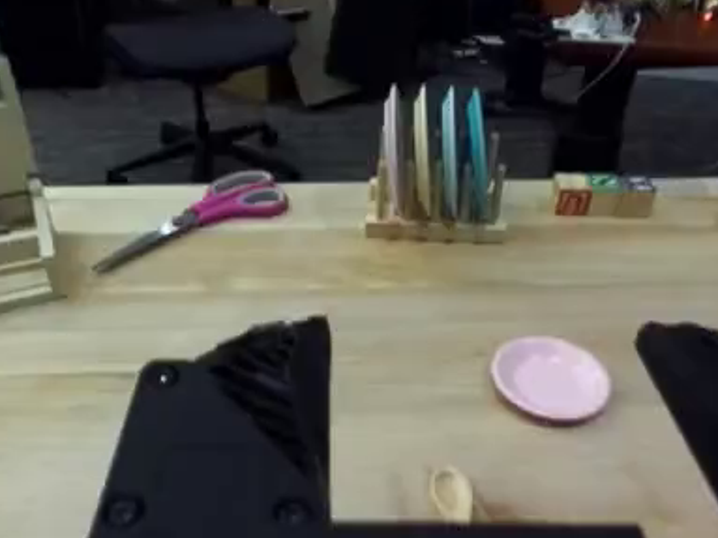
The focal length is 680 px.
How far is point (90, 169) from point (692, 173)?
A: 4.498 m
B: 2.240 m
B: 2.240 m
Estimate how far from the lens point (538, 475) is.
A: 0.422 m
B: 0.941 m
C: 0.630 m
A: 0.422 m
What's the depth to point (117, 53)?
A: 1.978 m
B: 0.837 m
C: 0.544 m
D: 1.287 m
A: 1.978 m
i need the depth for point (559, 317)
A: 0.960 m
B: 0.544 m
B: 0.544 m
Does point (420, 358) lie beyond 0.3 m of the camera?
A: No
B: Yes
B: Yes
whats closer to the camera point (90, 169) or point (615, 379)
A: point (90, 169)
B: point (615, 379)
B: point (615, 379)
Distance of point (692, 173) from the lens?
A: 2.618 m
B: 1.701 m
A: 2.618 m
